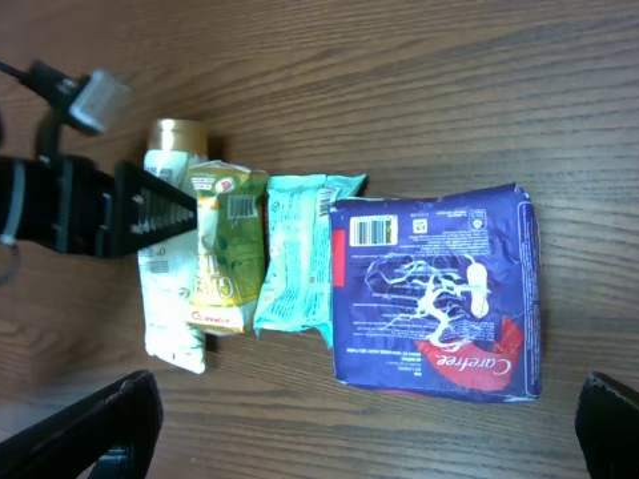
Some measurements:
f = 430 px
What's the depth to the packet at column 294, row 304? approximately 323 millimeters
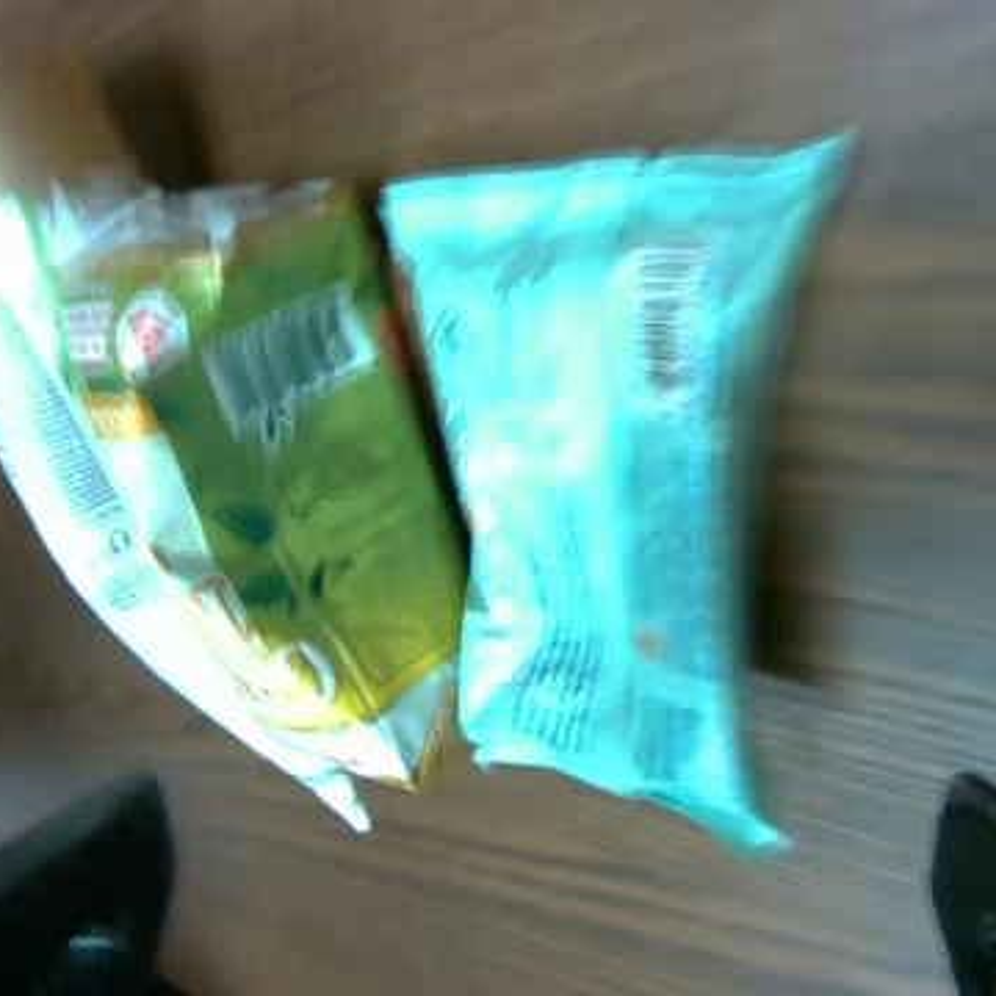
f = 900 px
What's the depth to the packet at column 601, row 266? approximately 148 millimeters
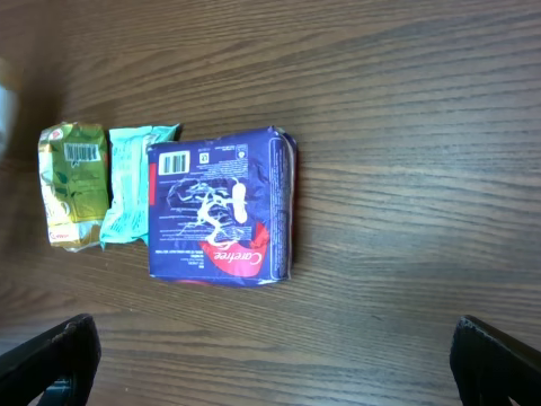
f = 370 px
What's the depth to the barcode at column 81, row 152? approximately 344 millimeters
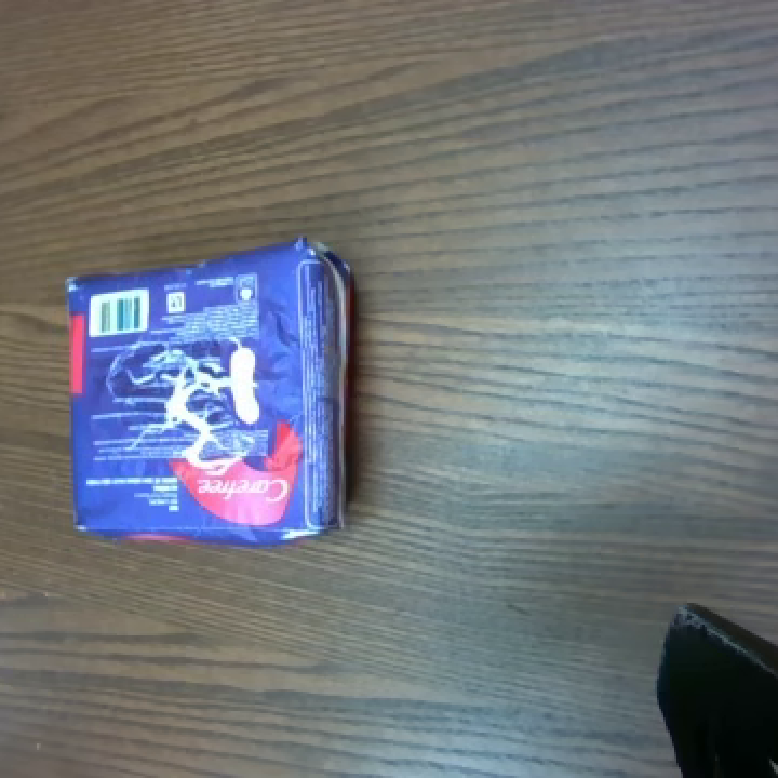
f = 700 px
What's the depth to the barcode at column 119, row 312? approximately 314 millimeters
